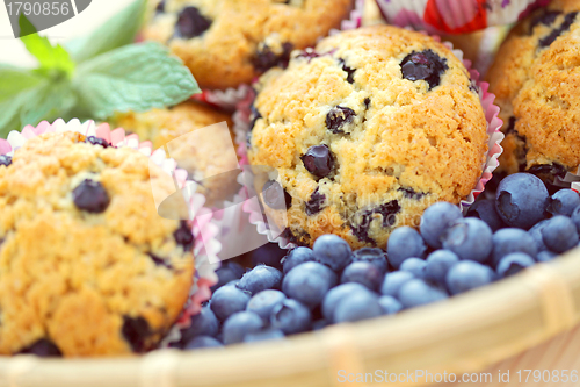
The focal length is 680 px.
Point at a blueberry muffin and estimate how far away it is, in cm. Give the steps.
Location: (367, 135)
Opposite edges: (258, 188), (476, 93)
Apparent size = sqrt((476 - 258)**2 + (188 - 93)**2) = 238 px
True size ~ 6.2 cm
Distance = focal length * true size / apparent size = 680 * 6.2 / 238 = 17.7 cm
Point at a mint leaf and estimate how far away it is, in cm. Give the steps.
Location: (133, 80)
Opposite edges: (74, 86), (190, 74)
Apparent size = sqrt((190 - 74)**2 + (86 - 74)**2) = 117 px
True size ~ 3.4 cm
Distance = focal length * true size / apparent size = 680 * 3.4 / 117 = 19.8 cm
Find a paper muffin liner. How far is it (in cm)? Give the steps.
Location: (464, 203)
Opposite edges: (246, 196), (501, 122)
Apparent size = sqrt((501 - 246)**2 + (196 - 122)**2) = 266 px
True size ~ 7.4 cm
Distance = focal length * true size / apparent size = 680 * 7.4 / 266 = 18.9 cm
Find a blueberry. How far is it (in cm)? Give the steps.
Location: (521, 200)
Opposite edges: (520, 228), (522, 173)
Apparent size = sqrt((522 - 520)**2 + (228 - 173)**2) = 55 px
True size ~ 1.4 cm
Distance = focal length * true size / apparent size = 680 * 1.4 / 55 = 17.3 cm
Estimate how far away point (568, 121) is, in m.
0.177
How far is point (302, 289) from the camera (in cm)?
15.2
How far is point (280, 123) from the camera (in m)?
0.185
